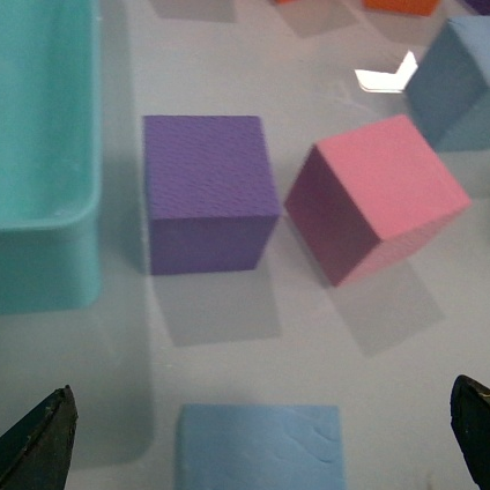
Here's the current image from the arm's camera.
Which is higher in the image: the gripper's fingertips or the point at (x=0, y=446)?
The gripper's fingertips.
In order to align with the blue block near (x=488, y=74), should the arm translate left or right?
Right.
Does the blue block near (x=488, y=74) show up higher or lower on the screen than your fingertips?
Higher.
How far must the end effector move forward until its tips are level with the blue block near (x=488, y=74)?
~0.219 m.
